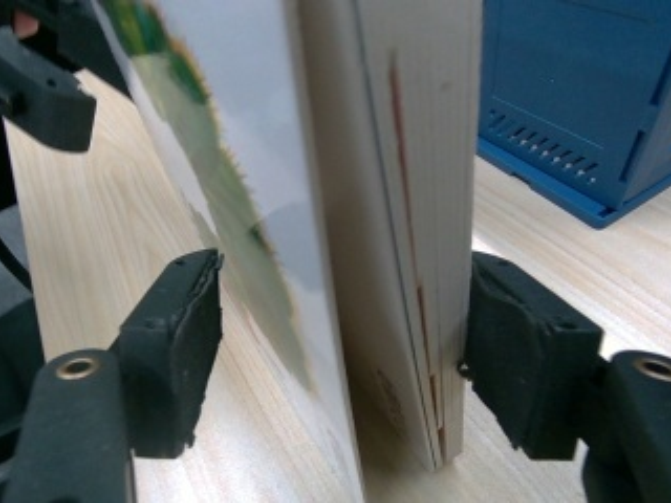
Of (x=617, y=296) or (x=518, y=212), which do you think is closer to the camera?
(x=617, y=296)

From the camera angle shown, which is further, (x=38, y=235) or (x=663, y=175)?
(x=38, y=235)

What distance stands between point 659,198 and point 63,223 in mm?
326

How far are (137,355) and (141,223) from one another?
0.718 ft

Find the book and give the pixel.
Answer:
(376, 158)

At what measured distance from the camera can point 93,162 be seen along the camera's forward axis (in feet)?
1.050

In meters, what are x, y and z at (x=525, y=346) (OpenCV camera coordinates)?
(0.030, 0.015, 0.075)

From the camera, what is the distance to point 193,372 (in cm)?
7.8

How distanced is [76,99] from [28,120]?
0.065ft

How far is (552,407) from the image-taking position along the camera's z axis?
0.242 feet

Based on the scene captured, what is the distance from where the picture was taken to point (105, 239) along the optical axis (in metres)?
0.260

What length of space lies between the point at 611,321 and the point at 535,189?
0.075 meters

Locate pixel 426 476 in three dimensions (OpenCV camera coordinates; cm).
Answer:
(3.0, 7.5, 15.4)

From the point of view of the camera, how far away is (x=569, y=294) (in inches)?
7.52

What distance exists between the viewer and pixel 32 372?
267mm

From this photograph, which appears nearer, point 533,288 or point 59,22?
point 533,288

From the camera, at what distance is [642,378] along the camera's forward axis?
66mm

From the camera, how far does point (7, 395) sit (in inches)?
10.07
